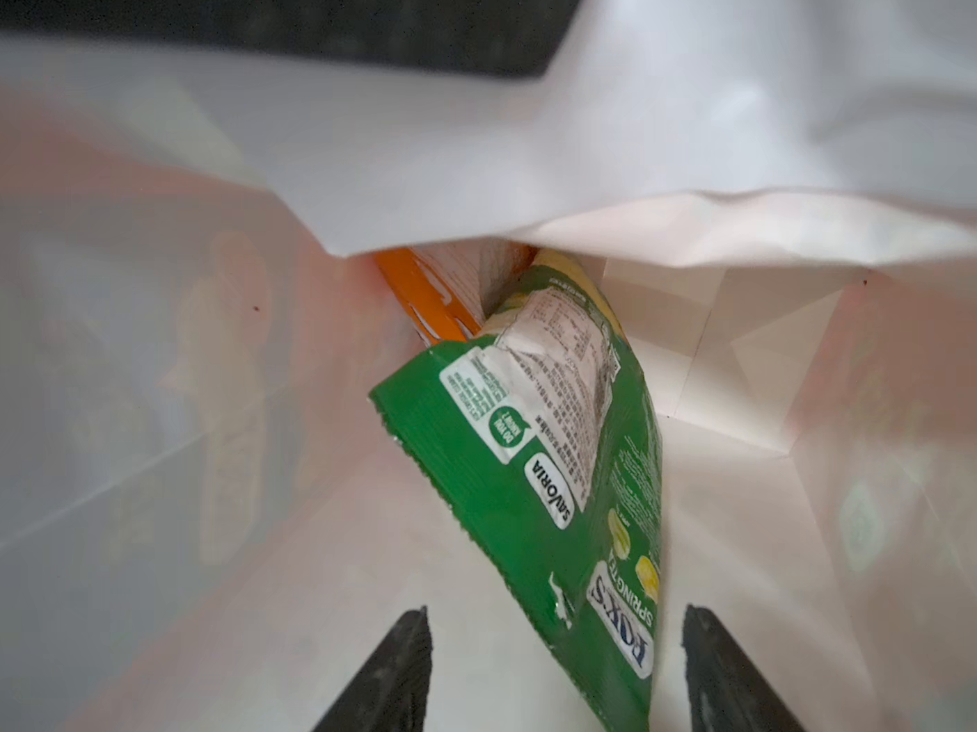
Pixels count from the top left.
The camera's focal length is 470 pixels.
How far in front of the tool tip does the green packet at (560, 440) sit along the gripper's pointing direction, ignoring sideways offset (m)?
0.045
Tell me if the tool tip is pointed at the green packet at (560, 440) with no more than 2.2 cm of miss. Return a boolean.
true
